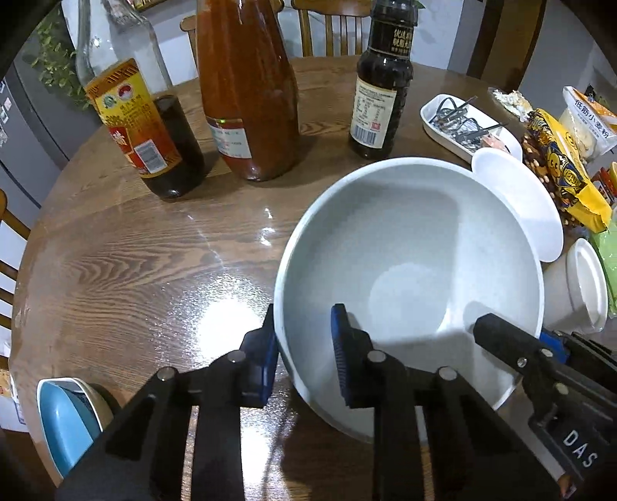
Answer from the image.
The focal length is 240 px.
**In this picture, how far from the camera is the spot at pixel 198,227?**
18.2cm

**Estimate the camera's range to the spot at pixel 462,397.**
5.3cm

**Depth of the spot at pixel 323,171 from the viewer?**
20.6cm

**How far from the camera would you say the spot at pixel 310,251 is?**
11.6cm

**Does the spot at pixel 283,440 appear deeper in the image than the spot at pixel 169,273?**
Nope

**What's the camera depth reading for the spot at pixel 261,418?**
11.9cm

